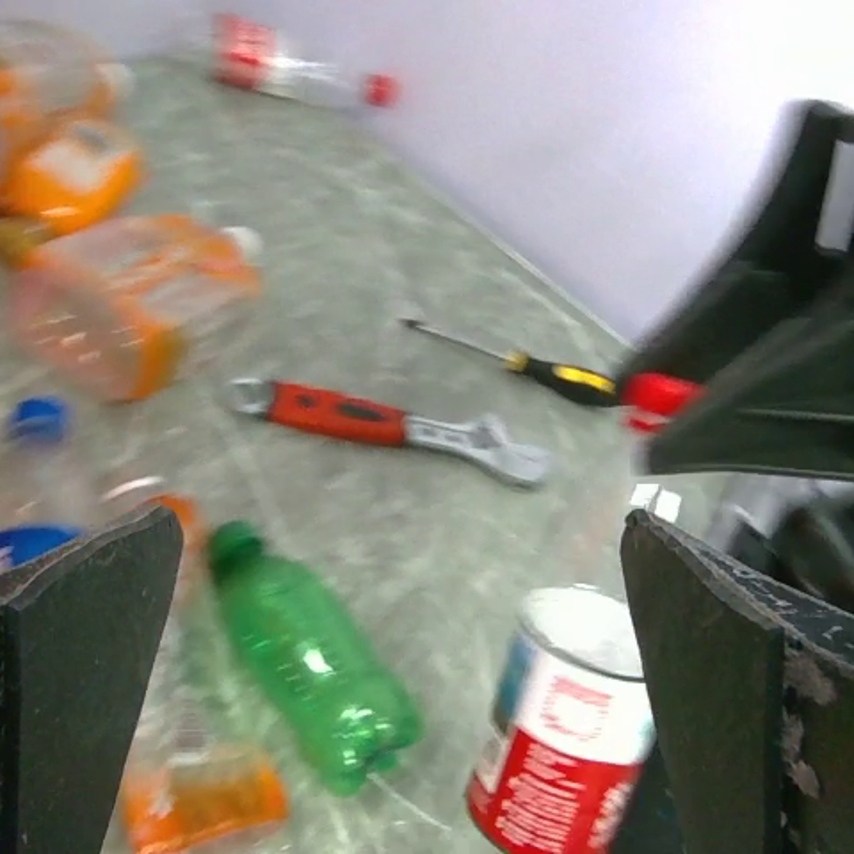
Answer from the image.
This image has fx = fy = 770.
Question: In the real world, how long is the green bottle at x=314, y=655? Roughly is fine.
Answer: around 160 millimetres

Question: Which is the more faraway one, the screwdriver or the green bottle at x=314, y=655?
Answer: the screwdriver

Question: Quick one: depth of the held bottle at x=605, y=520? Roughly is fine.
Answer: around 611 millimetres

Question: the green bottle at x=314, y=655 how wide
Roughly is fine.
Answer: around 60 millimetres

